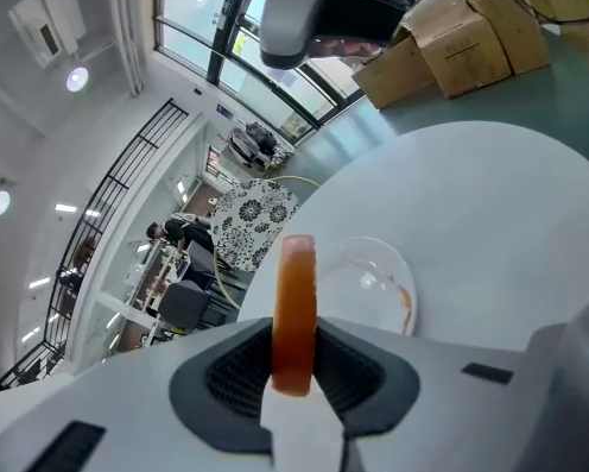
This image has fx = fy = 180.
### Checking: how far is pixel (202, 126) from my camera right now? [cm] Return JSON.
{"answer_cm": 387}

### Along the viewing direction, how far away is pixel (312, 138)? [cm] Return JSON.
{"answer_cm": 328}

### Depth check: which is nearer the camera, pixel (287, 165) or pixel (354, 136)? Return JSON.
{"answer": "pixel (354, 136)"}

### Give me the direct distance from pixel (323, 126) to pixel (287, 165). [cm] Return JSON.
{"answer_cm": 108}

### depth of pixel (323, 126)
[cm] Return JSON.
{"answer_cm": 318}

